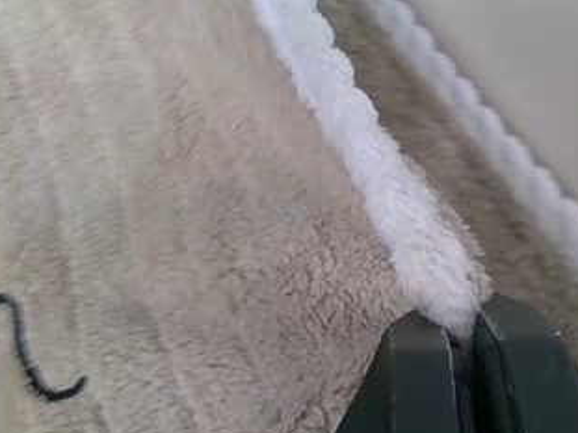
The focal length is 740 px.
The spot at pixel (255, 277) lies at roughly 0.11 metres from the camera.
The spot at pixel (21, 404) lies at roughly 0.12 metres from the camera.
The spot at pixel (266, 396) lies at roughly 0.10 metres from the camera.
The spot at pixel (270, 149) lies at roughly 0.13 metres from the camera.
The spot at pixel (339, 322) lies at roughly 0.10 metres from the camera.
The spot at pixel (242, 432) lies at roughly 0.10 metres from the camera.
